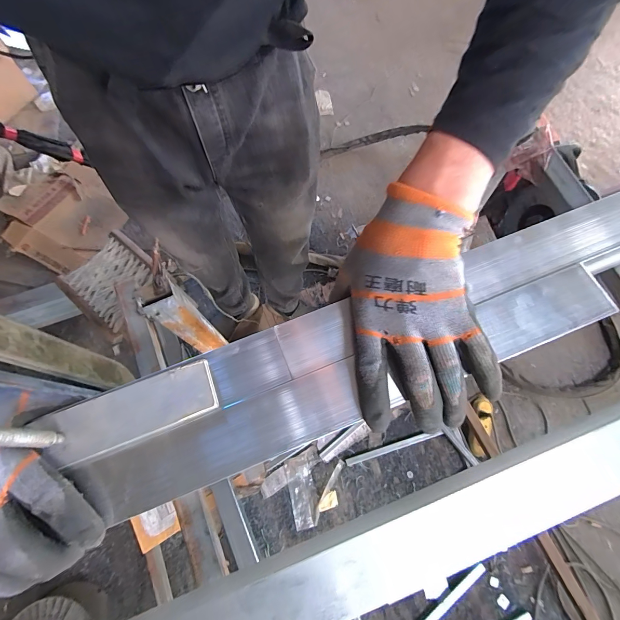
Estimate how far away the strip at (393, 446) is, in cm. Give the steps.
Edges: (345, 464), (442, 431)
Actual size ≈ 33.8 cm
Size in the image = √((442 - 345)² + (464 - 431)²) = 102 px
Focal length ≈ 330 px
Depth = focal length · actual size / size in the image = 330 · 33.8 / 102 = 109.4 cm
